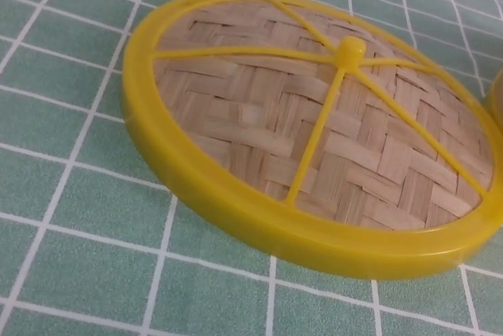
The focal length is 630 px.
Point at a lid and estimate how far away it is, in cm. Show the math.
Pixel: (288, 105)
Endpoints: (127, 49), (501, 223)
Size in pixels = sqrt((501 - 127)**2 + (223 - 49)**2) = 412 px
True size ~ 20.6 cm
Distance = focal length * true size / size in pixels = 630 * 20.6 / 412 = 31.5 cm
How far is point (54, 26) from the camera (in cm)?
34.5
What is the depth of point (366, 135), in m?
0.310
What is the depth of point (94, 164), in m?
0.282
